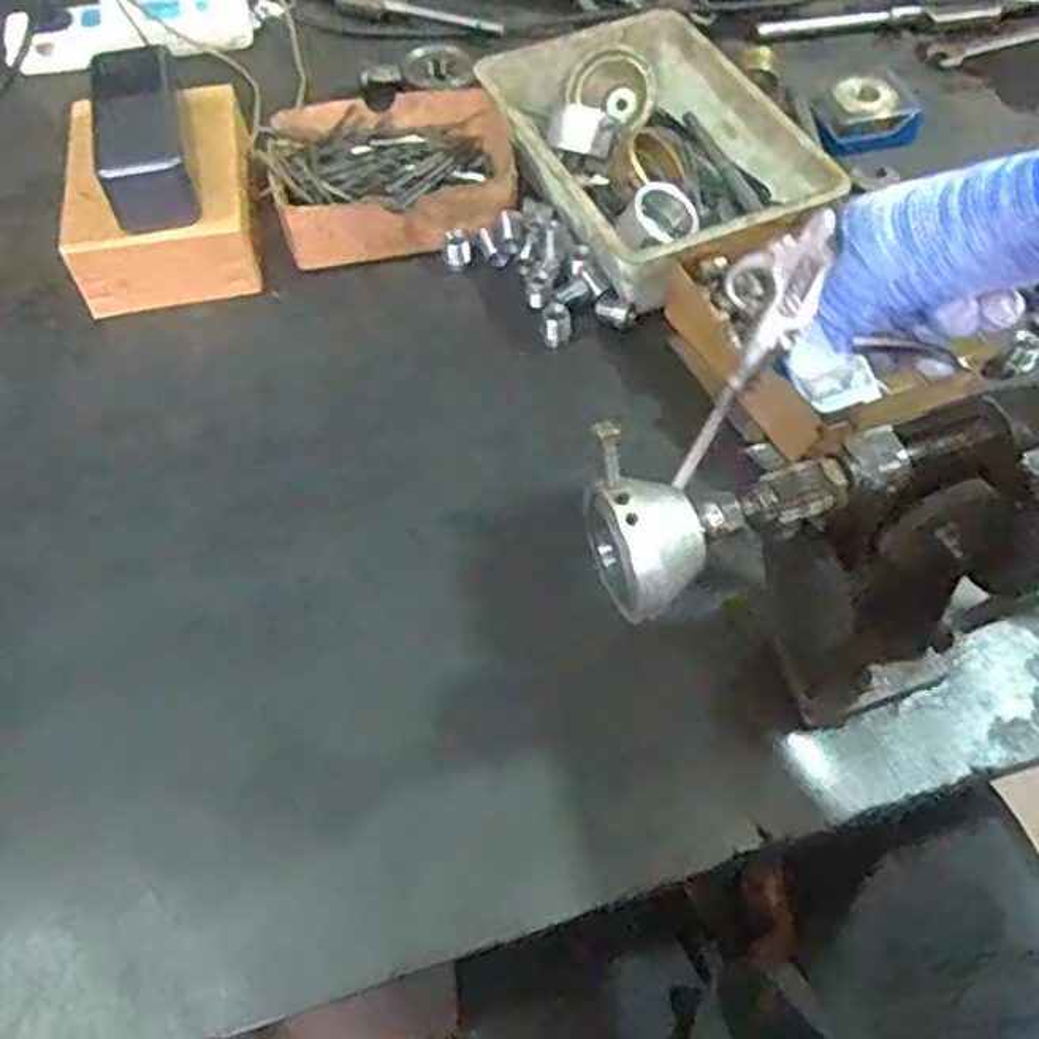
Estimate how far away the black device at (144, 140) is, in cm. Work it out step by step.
Endpoints: (119, 51), (156, 231)
Real span ≈ 12.2 cm
Apparent span = √((156 - 119)² + (231 - 51)²) = 184 px
Focal length ≈ 920 px
Distance from the camera = focal length · real span / apparent span = 920 · 12.2 / 184 = 61.0 cm
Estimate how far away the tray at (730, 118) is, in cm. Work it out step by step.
Endpoints: (502, 51), (658, 309)
Real span ≈ 21.9 cm
Apparent span = √((658 - 502)² + (309 - 51)²) = 301 px
Distance from the camera = focal length · real span / apparent span = 920 · 21.9 / 301 = 66.9 cm
